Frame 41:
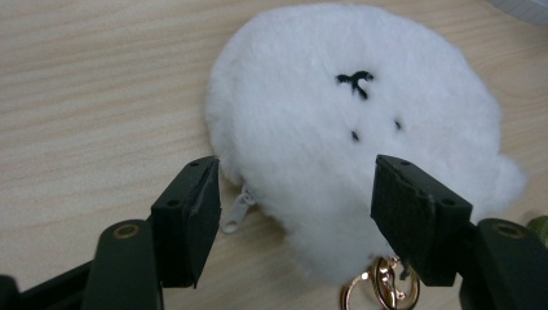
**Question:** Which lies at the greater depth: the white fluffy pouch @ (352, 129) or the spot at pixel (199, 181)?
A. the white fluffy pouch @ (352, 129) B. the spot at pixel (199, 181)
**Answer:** A.

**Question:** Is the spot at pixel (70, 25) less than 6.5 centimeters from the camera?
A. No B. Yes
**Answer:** A.

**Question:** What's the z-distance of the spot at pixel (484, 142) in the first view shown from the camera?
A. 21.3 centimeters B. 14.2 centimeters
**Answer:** B.

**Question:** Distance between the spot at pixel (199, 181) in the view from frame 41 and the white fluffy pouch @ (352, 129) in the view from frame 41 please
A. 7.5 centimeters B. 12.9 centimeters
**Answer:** A.

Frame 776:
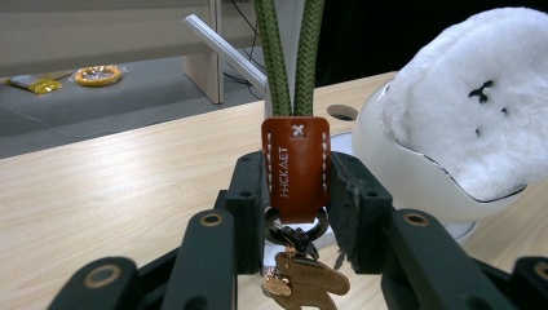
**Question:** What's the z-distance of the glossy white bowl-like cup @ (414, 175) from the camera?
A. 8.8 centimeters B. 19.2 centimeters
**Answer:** B.

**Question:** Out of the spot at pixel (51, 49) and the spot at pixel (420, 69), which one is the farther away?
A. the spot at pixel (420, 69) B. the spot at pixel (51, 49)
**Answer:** B.

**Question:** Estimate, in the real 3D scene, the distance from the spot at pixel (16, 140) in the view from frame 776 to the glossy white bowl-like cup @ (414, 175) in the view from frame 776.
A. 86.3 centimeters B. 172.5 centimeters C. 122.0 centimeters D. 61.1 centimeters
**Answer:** B.

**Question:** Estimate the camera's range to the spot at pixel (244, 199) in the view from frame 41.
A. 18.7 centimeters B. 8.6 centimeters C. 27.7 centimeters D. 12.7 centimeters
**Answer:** D.

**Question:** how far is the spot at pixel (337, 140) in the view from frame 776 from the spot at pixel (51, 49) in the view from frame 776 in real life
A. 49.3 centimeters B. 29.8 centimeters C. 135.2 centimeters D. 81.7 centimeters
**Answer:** C.

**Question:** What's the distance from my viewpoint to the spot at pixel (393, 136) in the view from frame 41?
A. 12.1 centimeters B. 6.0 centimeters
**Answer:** A.

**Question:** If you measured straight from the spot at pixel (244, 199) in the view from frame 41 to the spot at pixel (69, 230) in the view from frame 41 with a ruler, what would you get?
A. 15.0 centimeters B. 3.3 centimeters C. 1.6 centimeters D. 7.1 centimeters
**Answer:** D.

